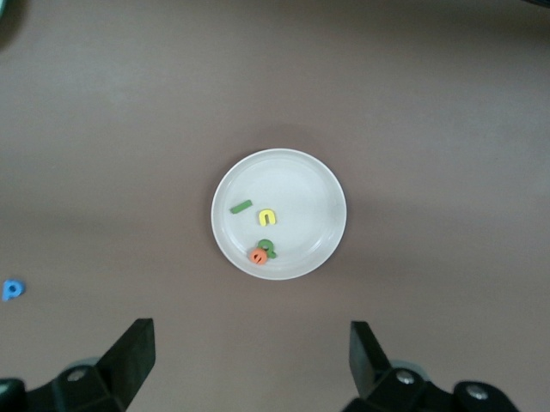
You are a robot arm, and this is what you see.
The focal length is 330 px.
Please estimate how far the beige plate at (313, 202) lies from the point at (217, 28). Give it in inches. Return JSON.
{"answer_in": 11.0}

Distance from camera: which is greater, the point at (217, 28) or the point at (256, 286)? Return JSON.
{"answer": "point at (256, 286)"}

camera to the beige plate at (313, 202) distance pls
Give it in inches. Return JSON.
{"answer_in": 19.9}

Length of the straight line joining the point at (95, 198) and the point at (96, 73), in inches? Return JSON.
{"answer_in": 7.0}

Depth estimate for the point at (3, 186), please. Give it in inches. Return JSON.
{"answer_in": 18.9}

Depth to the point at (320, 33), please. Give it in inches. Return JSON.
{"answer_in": 18.2}

